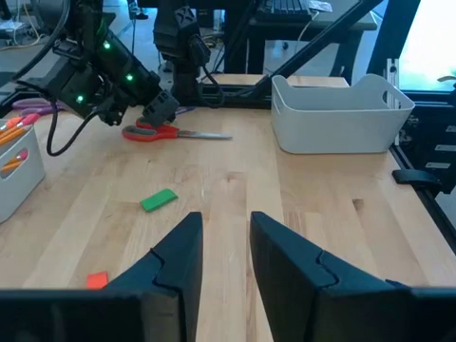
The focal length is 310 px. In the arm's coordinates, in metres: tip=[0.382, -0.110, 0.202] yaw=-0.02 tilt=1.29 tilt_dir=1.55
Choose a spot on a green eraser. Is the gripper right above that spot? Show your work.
Green eraser: at (163, 196)
Going straight down, the gripper lands: below the picture
Offset right in the picture ≈ -0.056 m
Offset up in the picture ≈ 0.244 m
Picture right, in the arm's axes = (cos(yaw), sin(yaw)) = (cos(-0.02), sin(-0.02)) = (1.000, -0.020)
Picture up, in the arm's axes = (-sin(yaw), cos(yaw)) = (0.020, 1.000)
Move = offset right × picture right + offset up × picture up = -0.056 × (1.000, -0.020) + 0.244 × (0.020, 1.000) = (-0.051, 0.245) m
Target = tip + move = (0.382, -0.110) + (-0.051, 0.245) = (0.331, 0.135) m
Distance to move = √((-0.051)² + 0.245²) = 0.250 m
Lined up (within 0.02 m)? 0.250 ≥ 0.02, so no
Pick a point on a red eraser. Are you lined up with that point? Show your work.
Red eraser: at (98, 278)
Going straight down, the gripper lands: below the picture
Offset right in the picture ≈ -0.114 m
Offset up in the picture ≈ 0.119 m
Picture right, in the arm's axes = (cos(yaw), sin(yaw)) = (cos(-0.02), sin(-0.02)) = (1.000, -0.020)
Picture up, in the arm's axes = (-sin(yaw), cos(yaw)) = (0.020, 1.000)
Move = offset right × picture right + offset up × picture up = -0.114 × (1.000, -0.020) + 0.119 × (0.020, 1.000) = (-0.112, 0.121) m
Target = tip + move = (0.382, -0.110) + (-0.112, 0.121) = (0.270, 0.011) m
Distance to move = √((-0.112)² + 0.121²) = 0.165 m
Lined up (within 0.02 m)? 0.165 ≥ 0.02, so no
